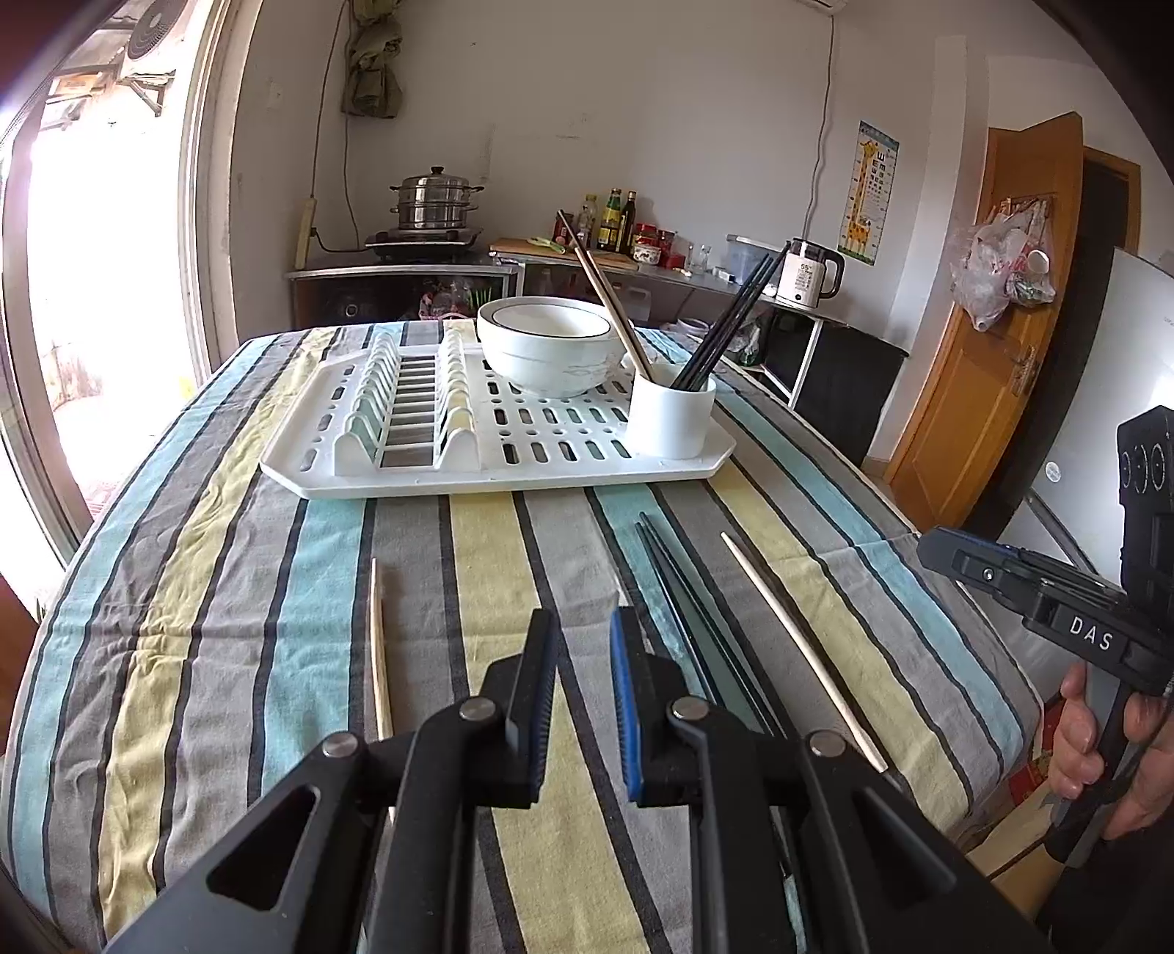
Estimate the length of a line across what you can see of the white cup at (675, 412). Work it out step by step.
Actual size ≈ 6.5 cm
Edge pixels: (630, 405), (710, 418)
Size in pixels = sqrt((710 - 630)^2 + (418 - 405)^2) = 81 px
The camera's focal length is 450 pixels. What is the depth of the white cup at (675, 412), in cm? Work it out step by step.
Depth = focal length * actual size / size in pixels = 450 * 6.5 / 81 = 36.1 cm
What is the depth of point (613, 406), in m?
0.438
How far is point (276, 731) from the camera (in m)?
0.152
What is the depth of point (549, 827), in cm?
14.7
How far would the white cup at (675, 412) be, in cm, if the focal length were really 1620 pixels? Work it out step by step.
Depth = focal length * actual size / size in pixels = 1620 * 6.5 / 81 = 130.0 cm
